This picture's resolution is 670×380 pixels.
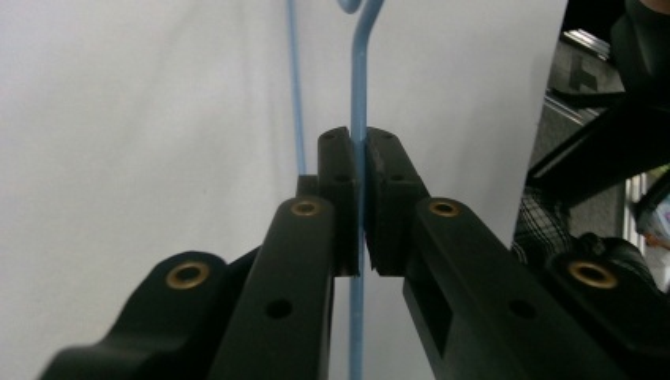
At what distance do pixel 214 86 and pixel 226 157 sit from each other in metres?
0.050

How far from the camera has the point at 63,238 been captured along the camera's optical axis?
0.551 feet

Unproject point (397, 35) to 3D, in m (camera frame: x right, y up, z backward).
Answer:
(0.050, 0.123, -0.273)

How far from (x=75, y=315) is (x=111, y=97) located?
4.71 inches

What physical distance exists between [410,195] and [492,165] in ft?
0.659

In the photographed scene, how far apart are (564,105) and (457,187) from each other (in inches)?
43.55

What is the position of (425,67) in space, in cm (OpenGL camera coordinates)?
(7.1, 9.7, -26.9)

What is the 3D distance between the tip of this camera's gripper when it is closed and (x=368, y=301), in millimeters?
112

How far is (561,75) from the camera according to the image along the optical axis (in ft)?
3.788

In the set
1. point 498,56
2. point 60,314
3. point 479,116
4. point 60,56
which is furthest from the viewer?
point 498,56

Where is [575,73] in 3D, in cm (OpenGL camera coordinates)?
(83.1, 40.2, -117.4)

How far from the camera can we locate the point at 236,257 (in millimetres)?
185

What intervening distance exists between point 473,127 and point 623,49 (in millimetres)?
120

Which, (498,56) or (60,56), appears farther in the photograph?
(498,56)

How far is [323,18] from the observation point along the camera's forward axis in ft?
0.854

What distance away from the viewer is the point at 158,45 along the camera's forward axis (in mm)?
217

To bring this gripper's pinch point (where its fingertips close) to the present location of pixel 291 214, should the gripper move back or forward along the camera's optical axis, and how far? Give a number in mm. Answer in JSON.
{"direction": "back", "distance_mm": 34}

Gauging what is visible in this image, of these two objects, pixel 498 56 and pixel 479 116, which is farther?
pixel 498 56

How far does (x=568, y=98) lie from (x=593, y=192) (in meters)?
0.895

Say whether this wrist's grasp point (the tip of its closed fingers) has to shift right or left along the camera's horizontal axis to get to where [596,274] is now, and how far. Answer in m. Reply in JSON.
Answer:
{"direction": "right", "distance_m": 0.040}

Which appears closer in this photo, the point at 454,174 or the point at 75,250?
the point at 75,250

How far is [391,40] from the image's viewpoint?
10.62 inches

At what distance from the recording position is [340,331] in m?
0.186

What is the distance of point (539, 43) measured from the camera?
1.024 feet

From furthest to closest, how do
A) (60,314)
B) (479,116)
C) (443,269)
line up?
(479,116) → (60,314) → (443,269)

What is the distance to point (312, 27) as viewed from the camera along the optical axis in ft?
0.834

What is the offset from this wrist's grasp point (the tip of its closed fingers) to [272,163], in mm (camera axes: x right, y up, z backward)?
(-43, 11, -102)
